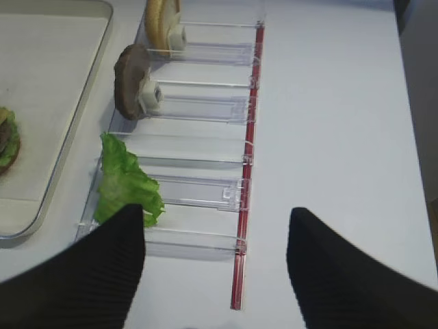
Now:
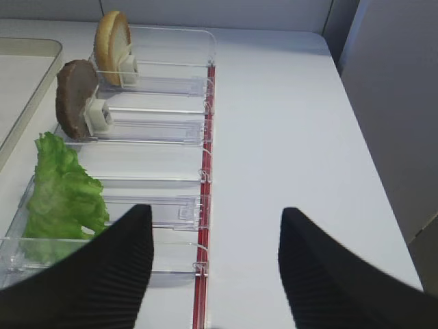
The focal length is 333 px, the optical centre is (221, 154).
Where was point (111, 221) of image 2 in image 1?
[165, 198]
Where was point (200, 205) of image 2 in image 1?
[241, 188]
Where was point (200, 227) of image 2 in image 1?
[241, 209]
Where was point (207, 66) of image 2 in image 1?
[256, 27]
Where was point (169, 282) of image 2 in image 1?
[213, 256]
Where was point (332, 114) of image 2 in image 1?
[384, 90]
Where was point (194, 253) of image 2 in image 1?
[235, 232]
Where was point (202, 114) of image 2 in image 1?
[248, 88]
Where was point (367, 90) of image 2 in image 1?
[430, 49]
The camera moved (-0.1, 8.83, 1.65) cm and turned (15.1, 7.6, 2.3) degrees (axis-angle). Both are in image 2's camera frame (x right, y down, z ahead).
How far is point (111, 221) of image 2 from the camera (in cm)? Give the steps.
In image 1: (165, 198)
Lens distortion: small
Corrected for the turn = (165, 198) rotated by (-15.1, -7.6, -2.3) degrees = (116, 300)
Disparity in y = 300 − 221 = 79 px
Pixels from centre = 300 − 154 = 146 px
Depth = (focal length × move down − pixels from centre × move ahead) ÷ disparity = (333 × 8.83 − 146 × 1.65) ÷ 79 = (2940.39 − 240.9) ÷ 79 = 2699.49 ÷ 79 = 34.2 cm
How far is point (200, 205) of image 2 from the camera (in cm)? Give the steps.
In image 1: (241, 188)
Lens distortion: small
Corrected for the turn = (241, 188) rotated by (-15.1, -7.6, -2.3) degrees = (200, 282)
Disparity in y = 282 − 205 = 77 px
Pixels from centre = 282 − 154 = 128 px
Depth = (focal length × move down − pixels from centre × move ahead) ÷ disparity = (333 × 8.83 − 128 × 1.65) ÷ 77 = (2940.39 − 211.2) ÷ 77 = 2729.19 ÷ 77 = 35.4 cm
